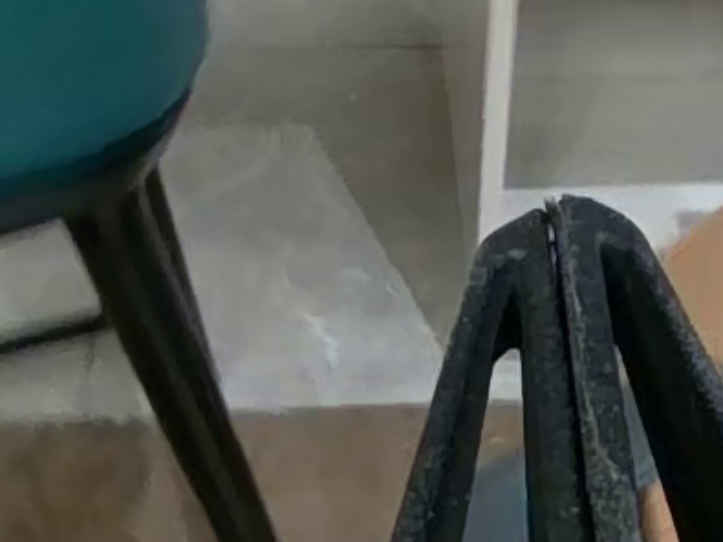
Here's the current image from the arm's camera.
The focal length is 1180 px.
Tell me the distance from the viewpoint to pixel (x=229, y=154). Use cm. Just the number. 136.7
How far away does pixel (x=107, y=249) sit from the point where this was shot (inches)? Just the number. 21.6
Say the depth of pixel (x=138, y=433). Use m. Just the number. 1.066
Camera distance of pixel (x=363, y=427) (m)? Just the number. 1.059
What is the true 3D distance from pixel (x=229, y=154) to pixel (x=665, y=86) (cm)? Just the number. 49.1
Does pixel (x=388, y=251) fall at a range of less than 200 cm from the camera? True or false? True
